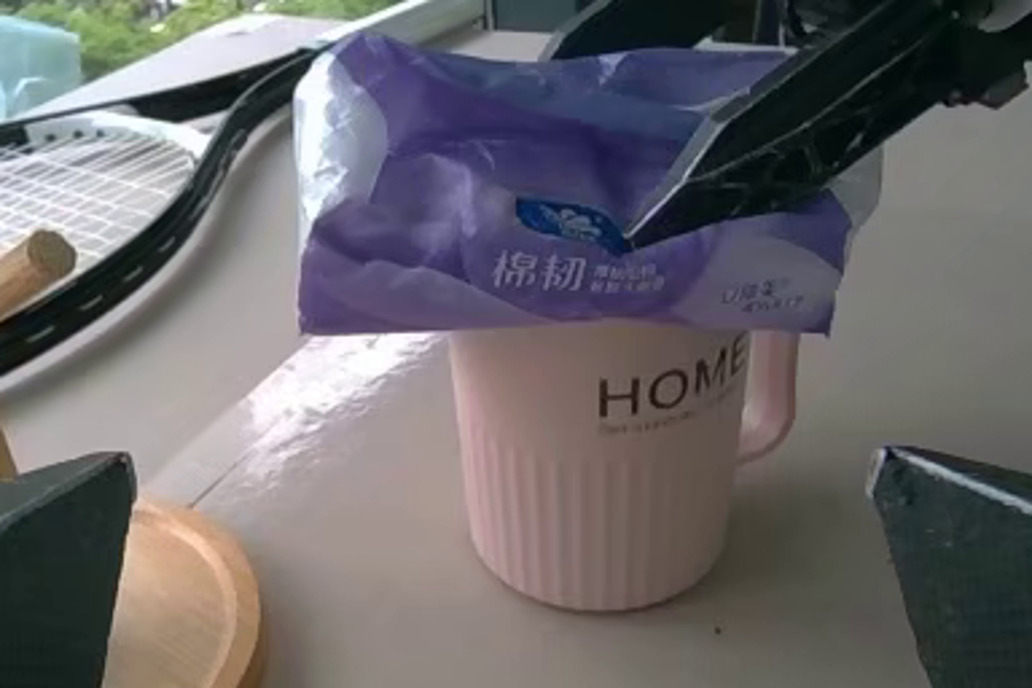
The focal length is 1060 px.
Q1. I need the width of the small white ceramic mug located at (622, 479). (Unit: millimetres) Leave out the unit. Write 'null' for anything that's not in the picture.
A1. 69

